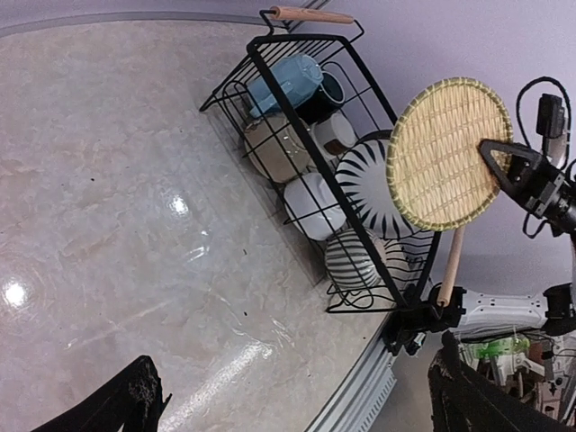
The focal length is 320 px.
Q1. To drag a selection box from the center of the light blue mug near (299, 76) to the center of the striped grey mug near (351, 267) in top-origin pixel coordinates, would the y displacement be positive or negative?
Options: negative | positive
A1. positive

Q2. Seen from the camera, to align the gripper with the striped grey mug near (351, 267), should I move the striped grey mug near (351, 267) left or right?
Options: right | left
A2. left

